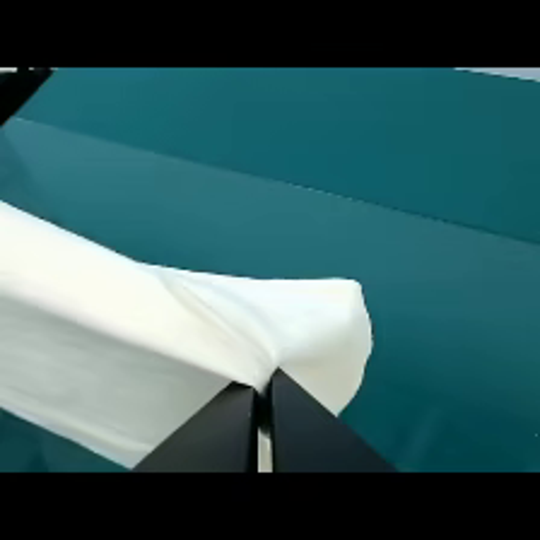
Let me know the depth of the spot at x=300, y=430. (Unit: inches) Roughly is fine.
5 in
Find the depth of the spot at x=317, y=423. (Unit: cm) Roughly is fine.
12 cm
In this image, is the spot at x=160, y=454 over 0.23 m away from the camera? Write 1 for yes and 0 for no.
0
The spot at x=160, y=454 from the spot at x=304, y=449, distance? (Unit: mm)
29 mm
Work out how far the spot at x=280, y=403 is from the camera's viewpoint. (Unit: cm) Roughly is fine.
14 cm
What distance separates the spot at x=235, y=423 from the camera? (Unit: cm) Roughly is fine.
13 cm
